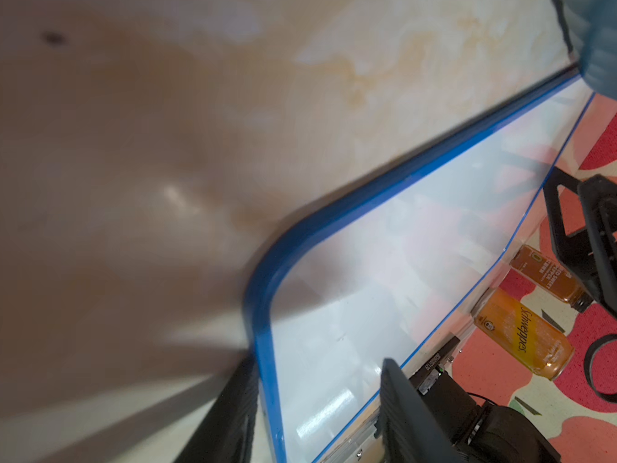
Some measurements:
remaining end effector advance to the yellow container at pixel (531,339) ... 224 mm
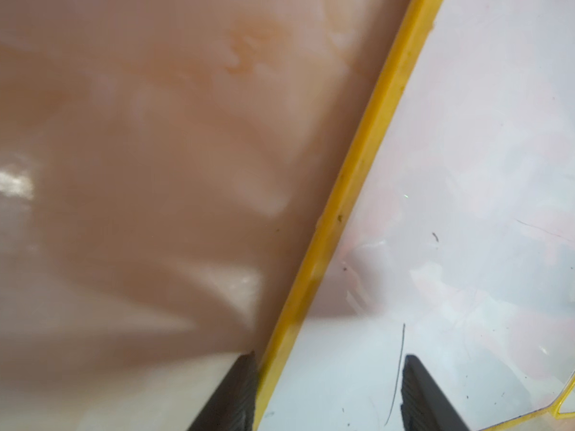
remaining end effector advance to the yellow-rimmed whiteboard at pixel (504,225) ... 50 mm
